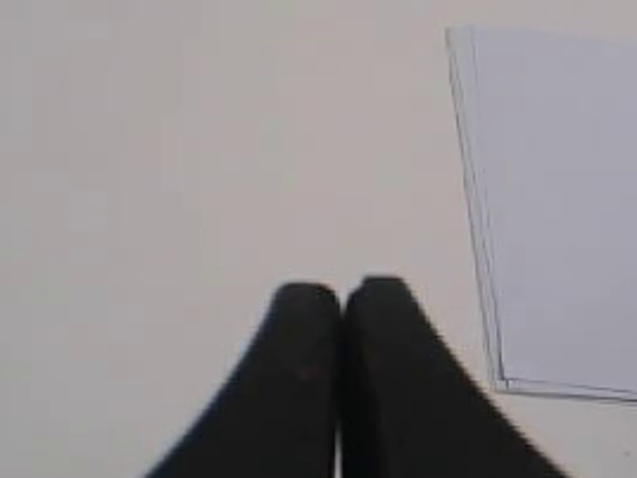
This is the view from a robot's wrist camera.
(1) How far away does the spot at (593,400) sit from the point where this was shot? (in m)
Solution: 0.359 metres from the camera.
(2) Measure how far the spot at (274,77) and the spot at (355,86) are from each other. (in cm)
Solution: That's roughly 3.2 centimetres.
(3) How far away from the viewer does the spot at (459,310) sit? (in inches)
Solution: It's 14.9 inches away.
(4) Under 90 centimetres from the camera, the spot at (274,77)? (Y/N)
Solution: Y
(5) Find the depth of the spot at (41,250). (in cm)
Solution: Its depth is about 37.9 centimetres.
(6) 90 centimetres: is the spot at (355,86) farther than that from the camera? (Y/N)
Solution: N
